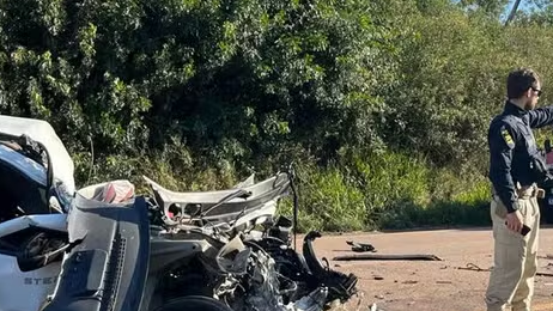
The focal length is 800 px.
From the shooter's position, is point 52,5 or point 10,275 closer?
point 10,275

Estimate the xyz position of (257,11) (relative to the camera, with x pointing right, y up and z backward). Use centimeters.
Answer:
(-36, 286, -1621)

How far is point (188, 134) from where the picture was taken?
16270 millimetres

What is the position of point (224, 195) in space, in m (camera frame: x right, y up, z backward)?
(-0.34, -0.27, -5.32)

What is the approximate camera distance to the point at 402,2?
22615mm

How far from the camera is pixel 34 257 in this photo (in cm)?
457

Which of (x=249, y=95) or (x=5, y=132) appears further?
(x=249, y=95)

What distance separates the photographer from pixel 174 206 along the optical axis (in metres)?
4.99

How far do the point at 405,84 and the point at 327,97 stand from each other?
11.9ft

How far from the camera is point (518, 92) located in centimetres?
593

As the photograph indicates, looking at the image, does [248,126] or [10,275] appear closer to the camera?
[10,275]

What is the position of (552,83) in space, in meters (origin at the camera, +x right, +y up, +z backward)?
(8.57, 2.24, -24.66)

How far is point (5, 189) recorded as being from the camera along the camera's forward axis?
5.27m

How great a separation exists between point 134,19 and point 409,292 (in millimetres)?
8971

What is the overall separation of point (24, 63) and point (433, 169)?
10029mm

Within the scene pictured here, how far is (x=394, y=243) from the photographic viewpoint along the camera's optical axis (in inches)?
506

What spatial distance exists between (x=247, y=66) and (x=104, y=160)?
11.2ft

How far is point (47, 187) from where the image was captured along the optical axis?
16.7 ft

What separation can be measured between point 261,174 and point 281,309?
41.1 feet

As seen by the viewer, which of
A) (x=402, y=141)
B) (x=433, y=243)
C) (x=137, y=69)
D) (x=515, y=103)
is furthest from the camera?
(x=402, y=141)

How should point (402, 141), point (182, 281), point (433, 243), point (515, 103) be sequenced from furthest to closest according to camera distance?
point (402, 141) > point (433, 243) > point (515, 103) > point (182, 281)

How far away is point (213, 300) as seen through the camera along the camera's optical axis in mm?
4281

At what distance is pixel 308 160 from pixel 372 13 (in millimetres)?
4577
